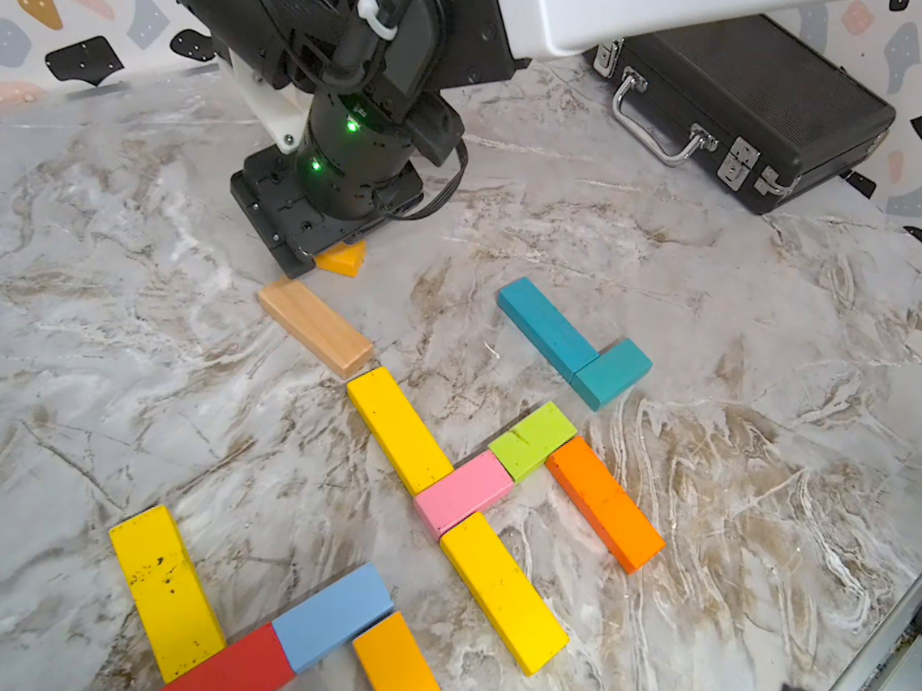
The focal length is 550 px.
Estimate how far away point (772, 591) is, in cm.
36.7
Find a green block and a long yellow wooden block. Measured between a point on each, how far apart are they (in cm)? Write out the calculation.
Green block: pixel (547, 430), depth ~ 38.1 cm
Long yellow wooden block: pixel (185, 633), depth ~ 28.4 cm
Offset in the image plane ~ 21.8 cm
Depth offset = 38.1 - 28.4 = 9.7 cm
Straight-line distance = sqrt(offset in the image plane**2 + depth offset**2) = sqrt(21.8**2 + 9.7**2) = 23.9 cm
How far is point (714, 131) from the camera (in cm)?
55.2
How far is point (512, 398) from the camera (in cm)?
40.5
